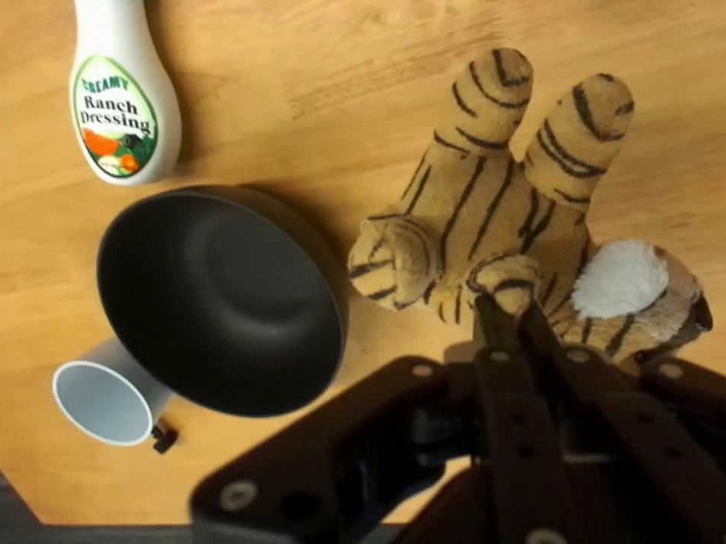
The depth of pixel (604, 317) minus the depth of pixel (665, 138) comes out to -5.2 inches.
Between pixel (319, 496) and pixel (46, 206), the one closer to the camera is pixel (319, 496).
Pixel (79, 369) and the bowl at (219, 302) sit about 4.2 inches from each other.
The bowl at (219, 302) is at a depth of 17.2 inches.
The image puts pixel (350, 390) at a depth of 4.5 inches.
